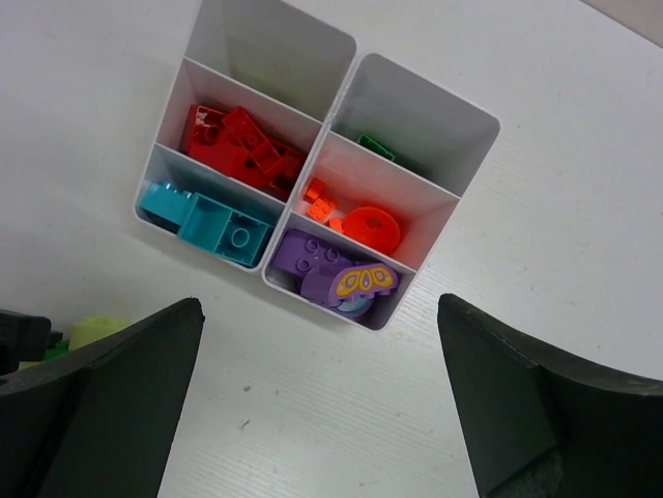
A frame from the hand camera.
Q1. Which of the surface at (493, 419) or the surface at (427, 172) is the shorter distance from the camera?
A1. the surface at (493, 419)

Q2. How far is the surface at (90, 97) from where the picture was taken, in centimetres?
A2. 34.0 cm

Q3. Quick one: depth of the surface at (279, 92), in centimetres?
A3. 31.6 cm

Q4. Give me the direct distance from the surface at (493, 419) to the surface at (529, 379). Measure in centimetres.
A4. 2.5 cm

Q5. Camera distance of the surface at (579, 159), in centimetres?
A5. 40.0 cm

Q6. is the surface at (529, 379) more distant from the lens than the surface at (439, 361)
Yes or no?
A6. no

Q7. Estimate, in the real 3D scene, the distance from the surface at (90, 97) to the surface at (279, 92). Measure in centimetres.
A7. 16.4 cm

